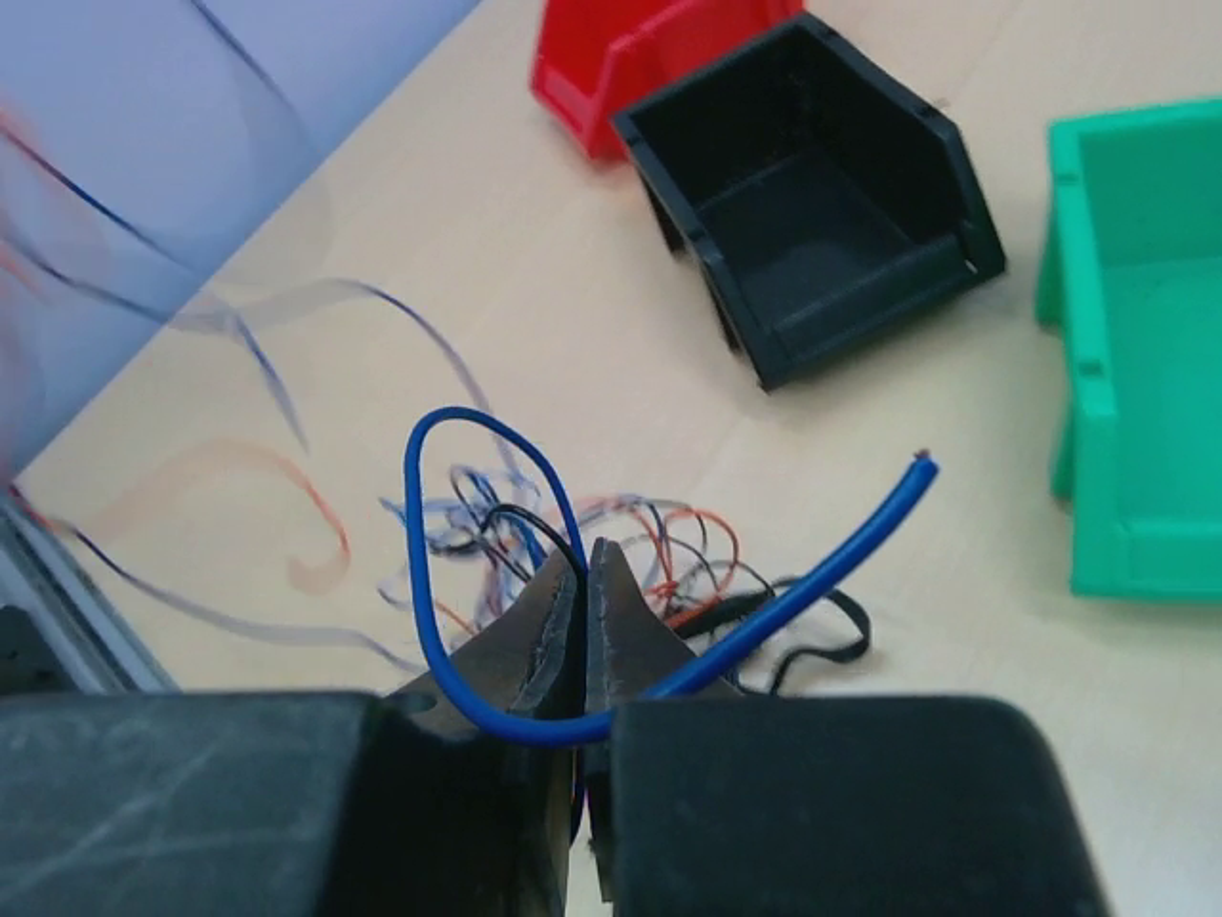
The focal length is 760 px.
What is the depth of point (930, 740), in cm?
3.2
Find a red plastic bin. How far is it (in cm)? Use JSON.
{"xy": [575, 75], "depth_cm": 54.9}
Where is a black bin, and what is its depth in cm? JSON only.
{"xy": [821, 195], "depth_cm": 42.8}
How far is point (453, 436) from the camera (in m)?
0.43
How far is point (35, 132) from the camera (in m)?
0.56
